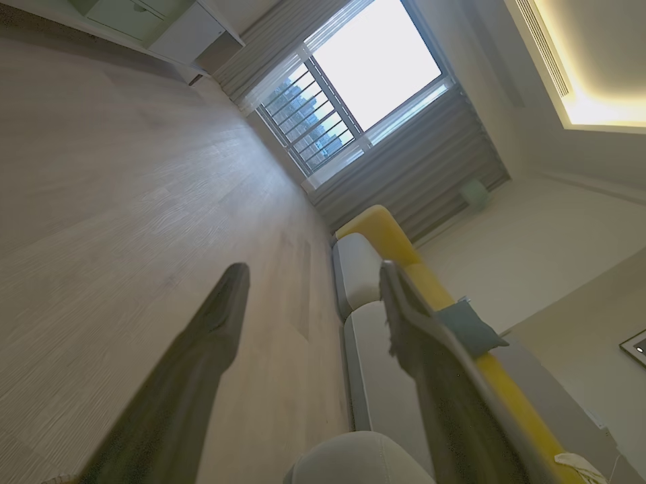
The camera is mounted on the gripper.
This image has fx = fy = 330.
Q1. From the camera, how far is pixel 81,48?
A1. That's 1307 mm.

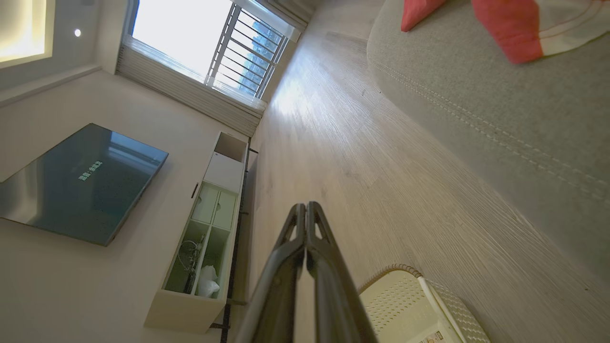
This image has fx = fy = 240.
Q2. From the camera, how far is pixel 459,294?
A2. That's 454 mm.

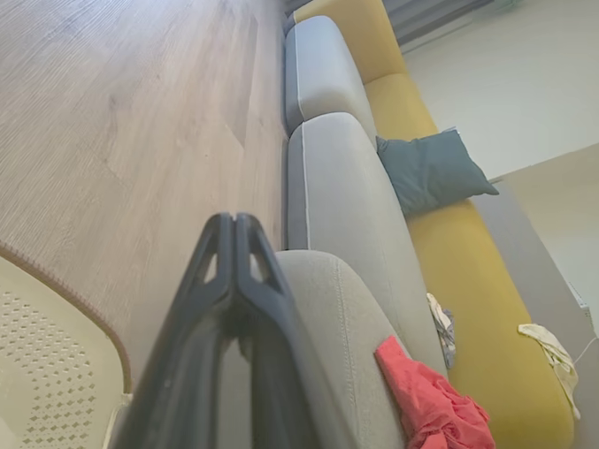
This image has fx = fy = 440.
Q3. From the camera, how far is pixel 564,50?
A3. That's 3023 mm.

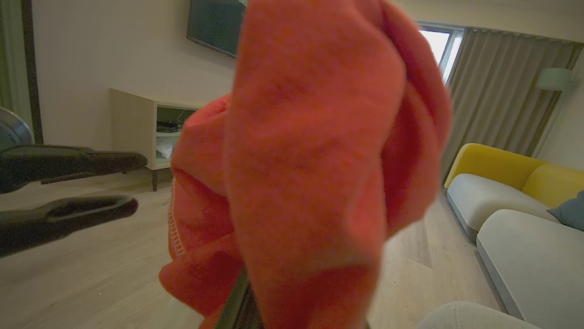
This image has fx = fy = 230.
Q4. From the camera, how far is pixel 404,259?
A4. That's 1174 mm.

